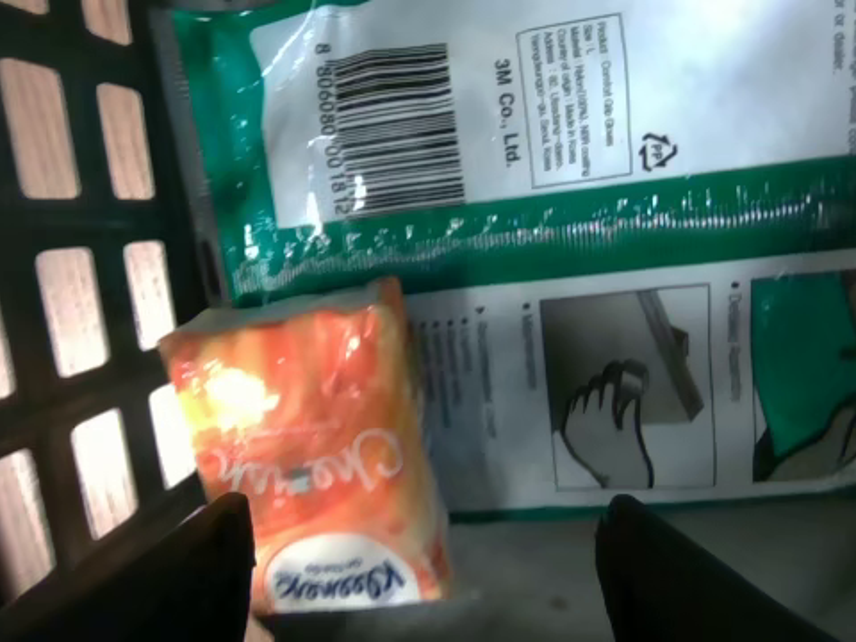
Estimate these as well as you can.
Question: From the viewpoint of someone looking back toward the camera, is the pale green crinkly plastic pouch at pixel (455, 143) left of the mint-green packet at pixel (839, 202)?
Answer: no

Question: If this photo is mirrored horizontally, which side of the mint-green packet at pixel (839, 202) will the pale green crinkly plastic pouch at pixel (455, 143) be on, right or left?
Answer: right

